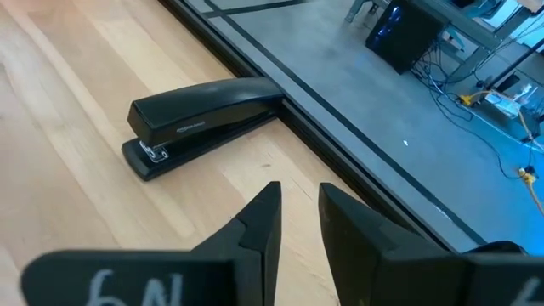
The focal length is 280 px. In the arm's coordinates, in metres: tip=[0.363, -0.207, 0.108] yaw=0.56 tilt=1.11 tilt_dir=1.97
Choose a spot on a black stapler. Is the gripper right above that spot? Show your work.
Black stapler: pixel (185, 120)
Where the gripper would land: (234, 284)
Gap right in the image ≈ -0.056 m
Gap up in the image ≈ 0.091 m
Image right, in the arm's axes = (cos(yaw), sin(yaw)) = (cos(0.56), sin(0.56)) = (0.847, 0.531)
Image up, in the arm's axes = (-sin(yaw), cos(yaw)) = (-0.531, 0.847)
Move = gap right · image right + gap up · image up = -0.056 · (0.847, 0.531) + 0.091 · (-0.531, 0.847) = (-0.096, 0.047) m
Target = tip + move = (0.363, -0.207) + (-0.096, 0.047) = (0.267, -0.160) m
Distance to move = √((-0.096)² + 0.047²) = 0.107 m
Lined up (within 0.02 m)? 0.107 ≥ 0.02, so no
